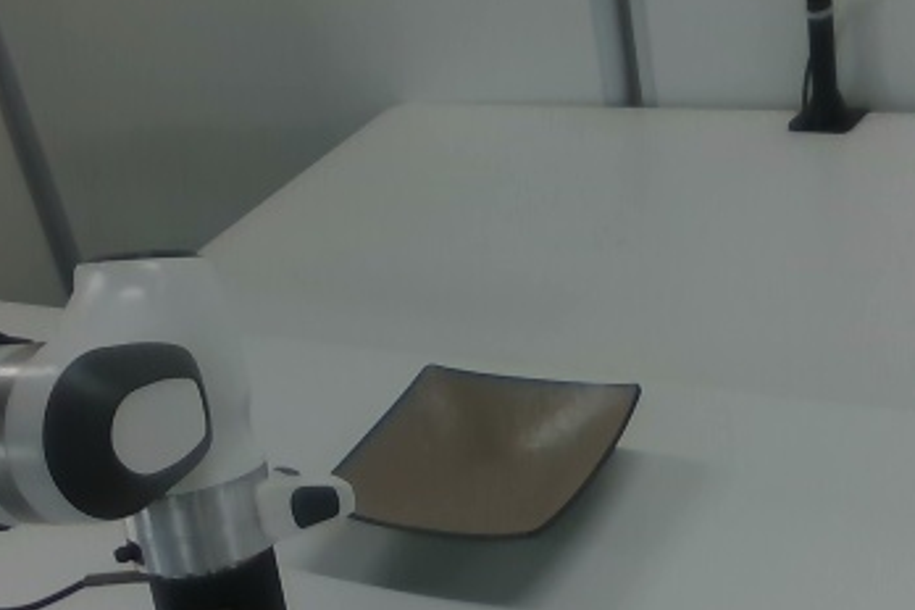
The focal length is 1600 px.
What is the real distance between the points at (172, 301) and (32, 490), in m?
0.131
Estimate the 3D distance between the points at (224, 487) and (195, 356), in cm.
7.6
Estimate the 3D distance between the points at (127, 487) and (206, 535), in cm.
9.1
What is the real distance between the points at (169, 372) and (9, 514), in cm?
11.0
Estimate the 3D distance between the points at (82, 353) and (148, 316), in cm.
5.4
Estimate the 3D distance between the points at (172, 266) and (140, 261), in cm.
1.7
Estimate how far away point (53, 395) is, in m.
0.785
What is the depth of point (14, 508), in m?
0.814
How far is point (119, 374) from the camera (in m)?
0.804
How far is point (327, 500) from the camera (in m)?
0.937
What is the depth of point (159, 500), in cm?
88.4
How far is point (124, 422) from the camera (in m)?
0.801
